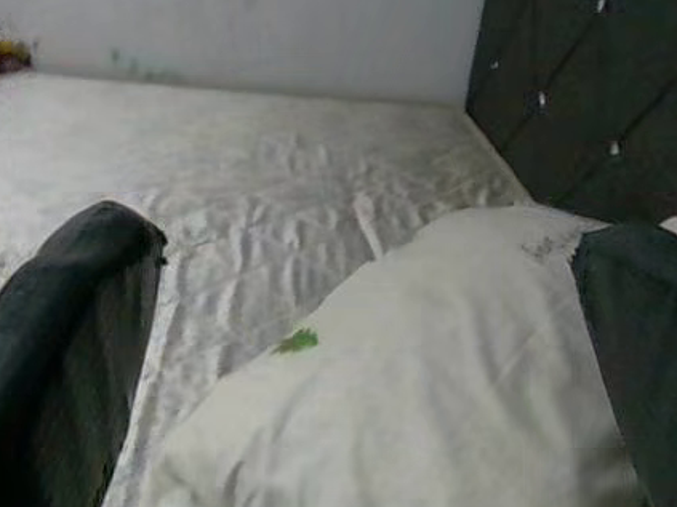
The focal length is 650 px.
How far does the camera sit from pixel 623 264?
91mm

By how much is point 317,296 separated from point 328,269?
6.8cm

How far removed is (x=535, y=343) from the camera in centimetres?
54.2

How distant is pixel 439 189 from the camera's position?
119.6 cm

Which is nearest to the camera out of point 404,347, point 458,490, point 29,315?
point 29,315

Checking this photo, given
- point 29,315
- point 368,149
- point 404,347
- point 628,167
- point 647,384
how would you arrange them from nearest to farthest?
point 29,315
point 647,384
point 404,347
point 628,167
point 368,149

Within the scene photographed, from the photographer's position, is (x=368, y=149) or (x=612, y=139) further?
(x=368, y=149)

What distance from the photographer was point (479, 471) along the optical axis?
1.451 feet

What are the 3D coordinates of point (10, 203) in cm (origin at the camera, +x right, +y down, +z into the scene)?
(-49.6, -7.5, 97.1)

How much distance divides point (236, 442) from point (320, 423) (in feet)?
0.23

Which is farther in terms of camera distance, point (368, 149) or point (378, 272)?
point (368, 149)

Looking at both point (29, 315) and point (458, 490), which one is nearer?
point (29, 315)

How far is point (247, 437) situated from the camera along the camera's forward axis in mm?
500

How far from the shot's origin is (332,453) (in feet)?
1.54

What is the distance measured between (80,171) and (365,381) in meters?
0.78

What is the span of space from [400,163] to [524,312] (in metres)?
0.74

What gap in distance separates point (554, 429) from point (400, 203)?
2.278 feet

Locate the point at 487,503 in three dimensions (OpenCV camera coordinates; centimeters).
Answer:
(9.4, 15.7, 42.7)

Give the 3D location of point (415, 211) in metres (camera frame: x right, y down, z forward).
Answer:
(0.130, -0.071, 1.112)

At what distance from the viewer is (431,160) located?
130.7 centimetres

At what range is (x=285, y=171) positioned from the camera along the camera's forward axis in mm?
1190

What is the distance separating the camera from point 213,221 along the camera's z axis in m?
1.00

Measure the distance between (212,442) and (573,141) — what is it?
786 millimetres
